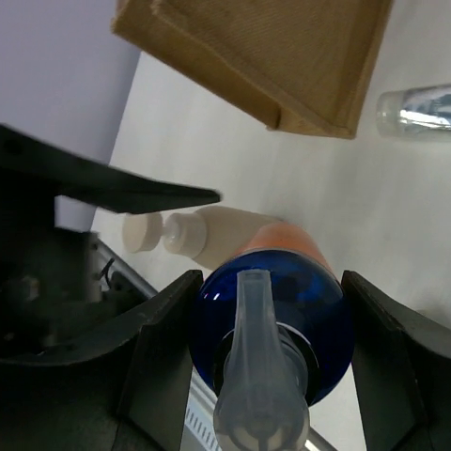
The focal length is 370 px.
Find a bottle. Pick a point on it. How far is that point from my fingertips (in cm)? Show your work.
Where the fingertips would meet: at (271, 277), depth ≈ 14.9 cm
Bottle: at (271, 333), depth ≈ 8.2 cm
Ahead = object depth - fingertip depth = 8.2 - 14.9 = -6.7 cm
Right of the fingertips ≈ 0.1 cm
Down from the fingertips ≈ 0.4 cm
Distance = √(ahead² + right² + down²) = √((-6.7)² + 0.1² + 0.4²) = 6.7 cm
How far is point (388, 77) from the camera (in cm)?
42.0
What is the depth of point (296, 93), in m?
0.383
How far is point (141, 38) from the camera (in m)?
0.324
